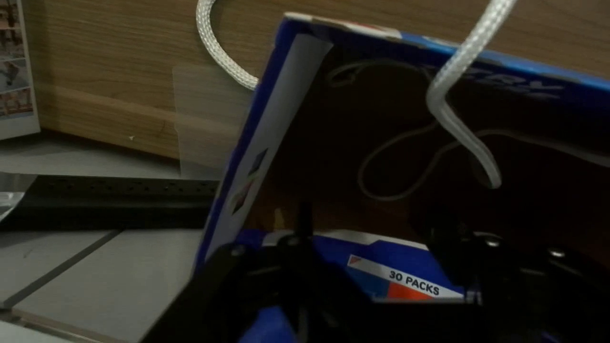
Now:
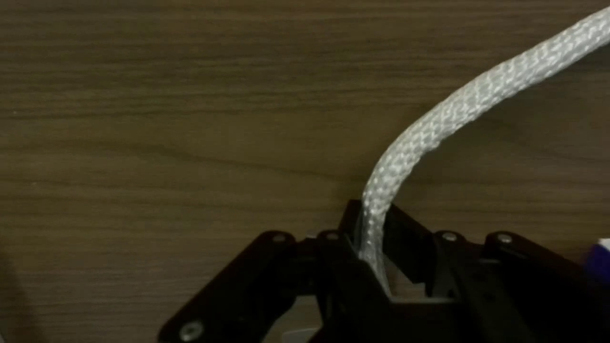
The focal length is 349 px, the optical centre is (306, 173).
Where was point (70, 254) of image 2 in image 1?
out of view
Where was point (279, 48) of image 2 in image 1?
out of view
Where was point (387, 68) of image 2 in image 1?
out of view
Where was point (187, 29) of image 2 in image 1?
out of view
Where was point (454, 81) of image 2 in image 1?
out of view
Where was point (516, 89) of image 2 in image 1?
out of view
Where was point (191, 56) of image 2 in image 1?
out of view
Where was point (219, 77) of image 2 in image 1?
out of view
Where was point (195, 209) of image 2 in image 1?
out of view
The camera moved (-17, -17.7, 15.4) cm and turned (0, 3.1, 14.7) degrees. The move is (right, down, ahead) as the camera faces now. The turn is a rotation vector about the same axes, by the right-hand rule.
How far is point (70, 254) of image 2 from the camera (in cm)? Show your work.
Same point in image 1: out of view, so can't triangulate
Depth ≈ 20.6 cm
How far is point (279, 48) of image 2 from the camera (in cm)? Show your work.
Same point in image 1: out of view, so can't triangulate
Depth ≈ 16.3 cm
